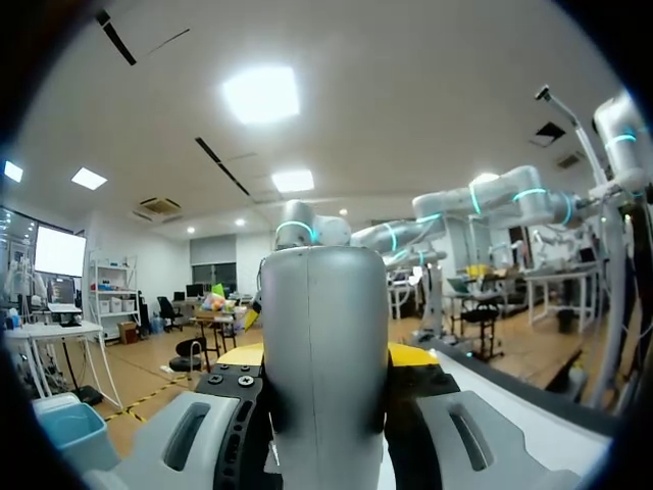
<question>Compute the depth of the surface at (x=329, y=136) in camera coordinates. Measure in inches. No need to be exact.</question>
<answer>88</answer>
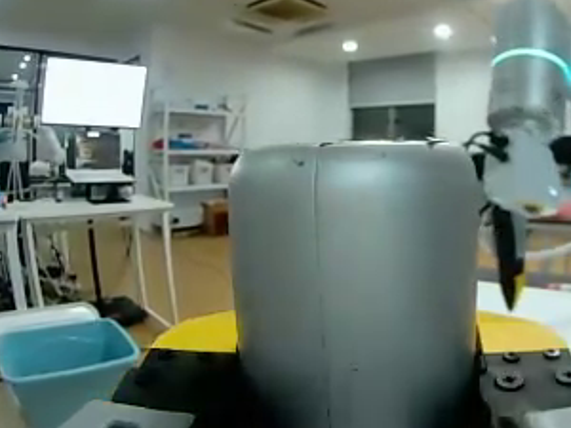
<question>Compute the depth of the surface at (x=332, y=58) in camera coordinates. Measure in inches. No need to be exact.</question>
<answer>226</answer>
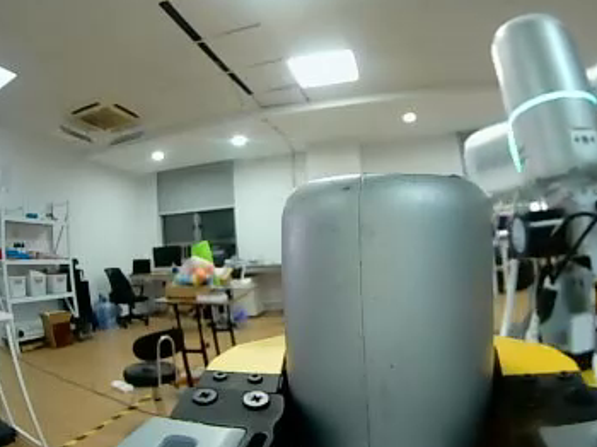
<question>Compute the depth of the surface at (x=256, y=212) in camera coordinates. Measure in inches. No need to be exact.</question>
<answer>212</answer>
